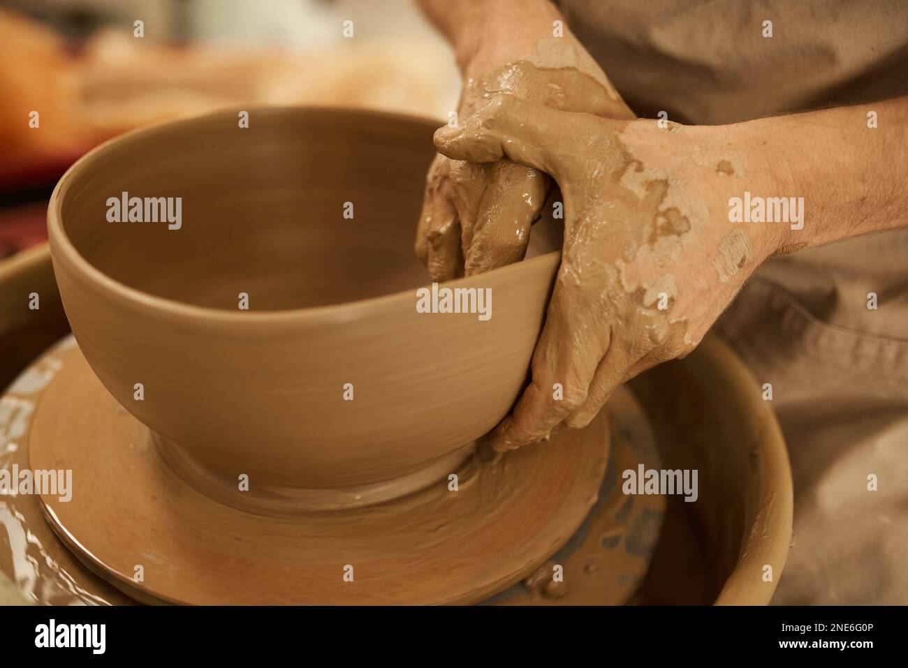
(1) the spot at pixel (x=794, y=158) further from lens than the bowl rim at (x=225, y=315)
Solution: yes
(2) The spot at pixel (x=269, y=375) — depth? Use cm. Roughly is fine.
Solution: Around 58 centimeters.
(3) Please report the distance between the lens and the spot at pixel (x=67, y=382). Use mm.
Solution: About 747 millimeters.
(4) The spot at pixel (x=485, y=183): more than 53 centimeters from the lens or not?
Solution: yes
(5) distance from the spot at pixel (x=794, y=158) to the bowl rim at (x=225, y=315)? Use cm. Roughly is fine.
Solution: That's roughly 32 centimeters.
